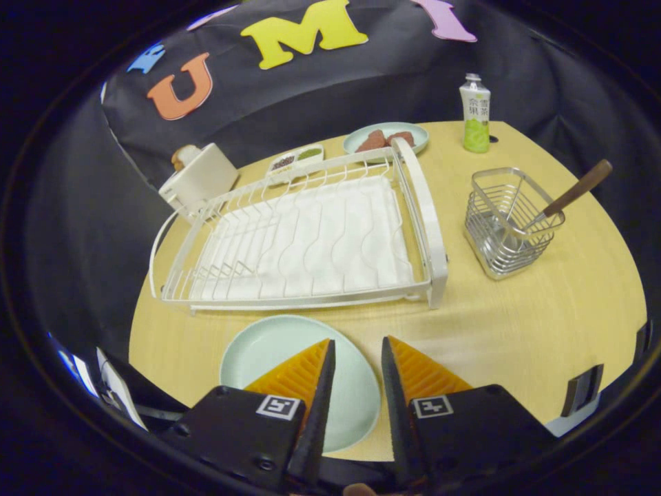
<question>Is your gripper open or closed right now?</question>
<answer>Open</answer>
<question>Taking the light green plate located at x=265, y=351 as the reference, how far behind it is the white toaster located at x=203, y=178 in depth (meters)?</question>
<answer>0.249 meters.</answer>
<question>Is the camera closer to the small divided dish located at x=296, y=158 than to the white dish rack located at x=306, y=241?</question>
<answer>No.</answer>
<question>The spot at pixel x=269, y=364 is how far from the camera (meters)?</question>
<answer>0.219 meters.</answer>
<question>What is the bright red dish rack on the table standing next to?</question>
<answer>The dish rack is white, not red; it's by a plate.</answer>
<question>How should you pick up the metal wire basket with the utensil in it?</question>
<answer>Grip its rim firmly and keep it upright.</answer>
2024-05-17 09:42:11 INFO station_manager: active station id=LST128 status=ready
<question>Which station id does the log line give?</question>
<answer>LST128</answer>
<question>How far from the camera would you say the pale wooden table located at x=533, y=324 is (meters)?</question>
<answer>0.145 meters.</answer>
